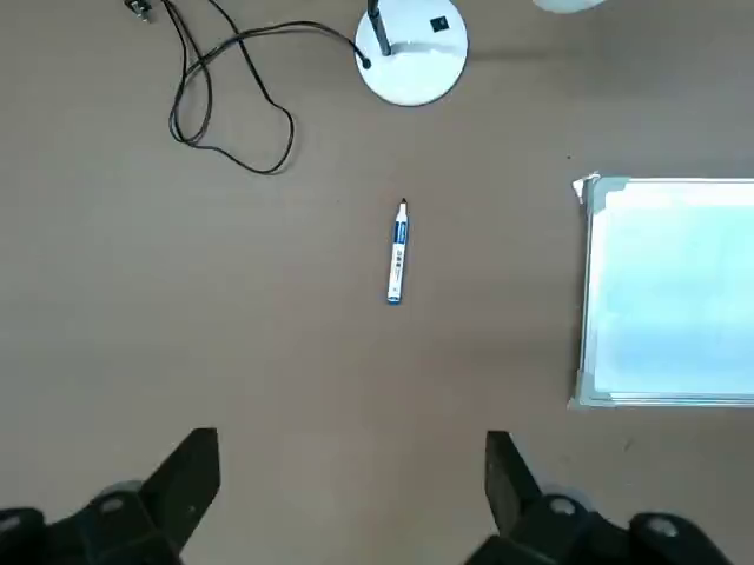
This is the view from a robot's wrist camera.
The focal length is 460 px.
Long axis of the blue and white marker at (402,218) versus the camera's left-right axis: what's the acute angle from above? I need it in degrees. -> Approximately 85°.
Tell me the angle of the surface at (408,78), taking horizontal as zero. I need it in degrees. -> Approximately 6°.
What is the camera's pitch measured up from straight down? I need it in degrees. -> Approximately 6°.
